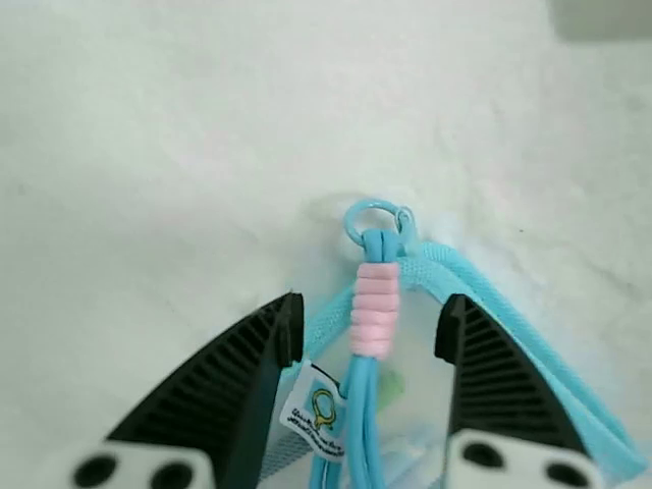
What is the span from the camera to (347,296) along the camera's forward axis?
0.177 metres

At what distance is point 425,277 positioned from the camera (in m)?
0.166

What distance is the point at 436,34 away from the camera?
16.4 cm

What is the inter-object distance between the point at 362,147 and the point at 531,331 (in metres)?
0.093

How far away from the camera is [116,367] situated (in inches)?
8.28

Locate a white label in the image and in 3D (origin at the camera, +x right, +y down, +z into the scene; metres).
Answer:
(315, 409), at (-0.004, 0.057, 0.157)

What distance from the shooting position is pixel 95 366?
0.211 m

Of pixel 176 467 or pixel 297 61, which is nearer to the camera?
pixel 176 467

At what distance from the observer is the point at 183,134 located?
18.0 centimetres

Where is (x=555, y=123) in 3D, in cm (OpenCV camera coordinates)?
(8.4, -4.3, 16.9)

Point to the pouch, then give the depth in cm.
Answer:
(509, 316), 16.9 cm

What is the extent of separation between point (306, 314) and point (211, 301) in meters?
0.041

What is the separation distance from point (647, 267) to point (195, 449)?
17.9 cm

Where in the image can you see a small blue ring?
(369, 220)

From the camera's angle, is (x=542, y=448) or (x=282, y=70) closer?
(x=542, y=448)

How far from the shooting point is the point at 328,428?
157mm

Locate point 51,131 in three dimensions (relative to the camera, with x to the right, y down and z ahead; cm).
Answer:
(-10.9, -4.4, 18.3)

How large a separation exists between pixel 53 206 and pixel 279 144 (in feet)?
0.324

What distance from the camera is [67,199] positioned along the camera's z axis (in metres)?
0.190
